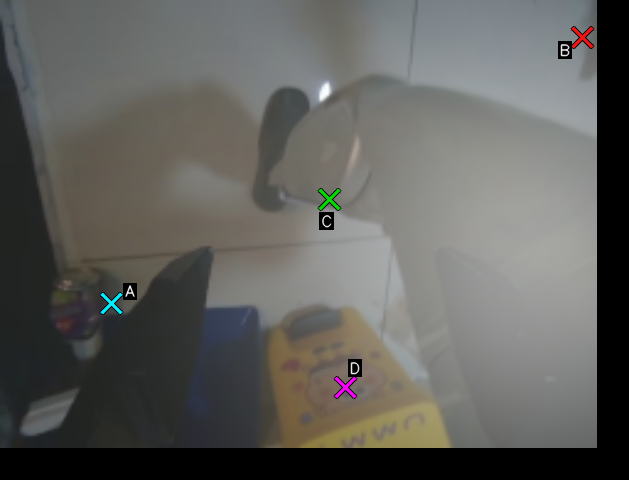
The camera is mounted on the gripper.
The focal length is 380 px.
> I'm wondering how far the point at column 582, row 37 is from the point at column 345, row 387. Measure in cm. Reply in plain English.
They're about 70.7 centimetres apart.
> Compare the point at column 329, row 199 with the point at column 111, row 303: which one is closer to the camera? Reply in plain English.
The point at column 329, row 199 is nearer the lens.
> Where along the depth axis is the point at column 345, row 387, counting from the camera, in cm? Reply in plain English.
The camera is 53.2 centimetres from the point at column 345, row 387.
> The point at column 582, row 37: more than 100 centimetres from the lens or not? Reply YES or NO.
NO
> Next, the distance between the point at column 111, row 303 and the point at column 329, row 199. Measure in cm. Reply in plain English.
I get 46.9 centimetres.
